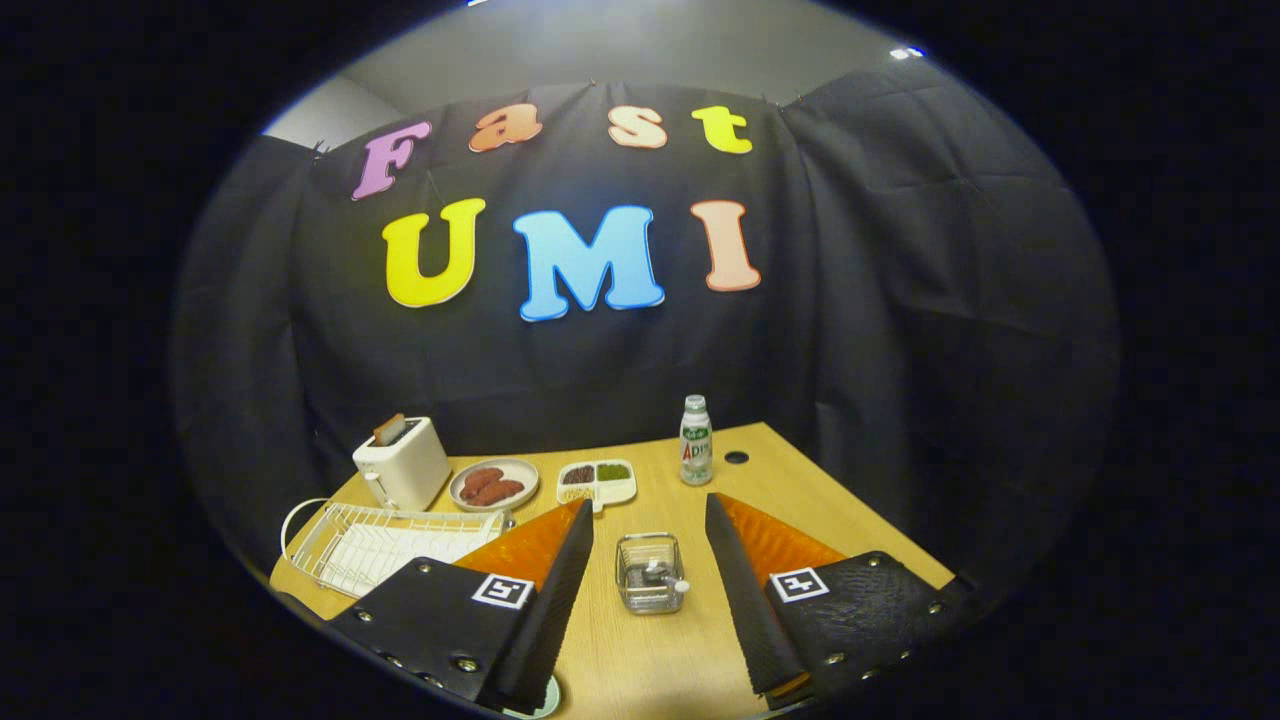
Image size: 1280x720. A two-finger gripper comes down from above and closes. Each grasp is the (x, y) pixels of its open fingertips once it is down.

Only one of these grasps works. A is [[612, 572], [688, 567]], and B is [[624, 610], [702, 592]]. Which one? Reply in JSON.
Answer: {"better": "A", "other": "slips"}

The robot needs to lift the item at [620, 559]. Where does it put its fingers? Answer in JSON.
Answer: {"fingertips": [[612, 570], [686, 562]]}

